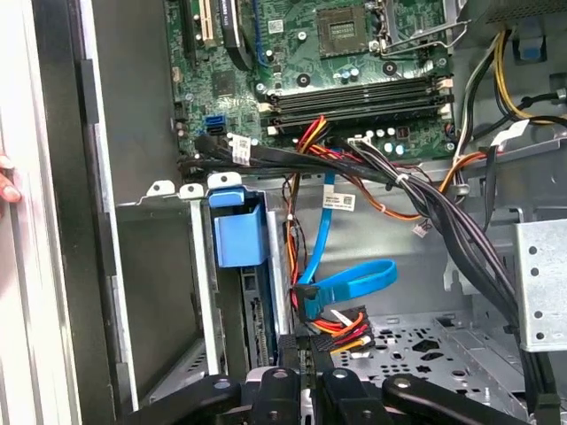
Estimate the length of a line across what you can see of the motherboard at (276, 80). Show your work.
Real size ≈ 23.8 cm
Edge pixels: (172, 80), (450, 80)
Apparent size = 450 − 172 = 278 px
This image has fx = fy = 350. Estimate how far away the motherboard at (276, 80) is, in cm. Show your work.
Depth = focal length × real size ÷ apparent size = 350 × 23.8 ÷ 278 = 30.0 cm
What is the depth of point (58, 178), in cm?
17.0
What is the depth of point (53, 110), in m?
0.169
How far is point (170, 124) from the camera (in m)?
0.308
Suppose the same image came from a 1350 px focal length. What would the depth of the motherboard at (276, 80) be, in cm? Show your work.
Depth = focal length × real size ÷ apparent size = 1350 × 23.8 ÷ 278 = 115.6 cm
